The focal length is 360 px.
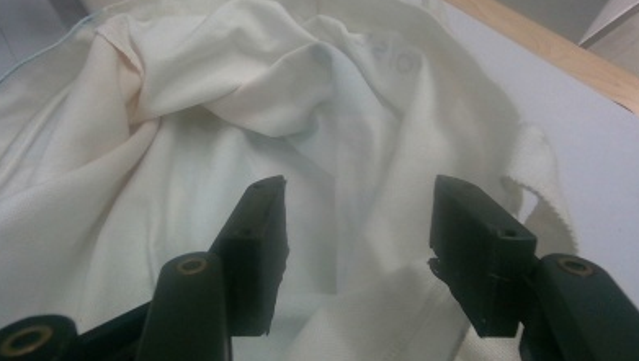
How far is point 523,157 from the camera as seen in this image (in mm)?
99

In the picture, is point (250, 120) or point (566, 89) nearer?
point (250, 120)

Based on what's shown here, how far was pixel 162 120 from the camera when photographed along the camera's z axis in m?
0.213

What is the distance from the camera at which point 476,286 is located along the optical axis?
0.248 feet

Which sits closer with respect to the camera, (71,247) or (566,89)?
(71,247)

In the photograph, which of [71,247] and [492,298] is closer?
[492,298]

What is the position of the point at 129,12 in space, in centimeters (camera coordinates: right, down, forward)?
(-10.8, -9.6, 20.5)

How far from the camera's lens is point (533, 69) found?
1.071 feet

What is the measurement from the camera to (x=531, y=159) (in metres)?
0.099

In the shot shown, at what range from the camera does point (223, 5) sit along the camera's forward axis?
0.201 meters

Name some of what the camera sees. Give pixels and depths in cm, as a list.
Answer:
- bag (252,126): 22.4 cm

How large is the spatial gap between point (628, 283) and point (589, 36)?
1710mm

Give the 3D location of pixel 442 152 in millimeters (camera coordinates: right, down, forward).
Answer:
(47, -11, 136)

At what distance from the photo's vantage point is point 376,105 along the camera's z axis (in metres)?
0.176

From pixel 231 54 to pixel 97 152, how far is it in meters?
0.088

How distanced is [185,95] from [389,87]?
0.371ft

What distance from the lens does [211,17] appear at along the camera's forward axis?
200mm

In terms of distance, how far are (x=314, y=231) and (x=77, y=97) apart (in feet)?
0.449
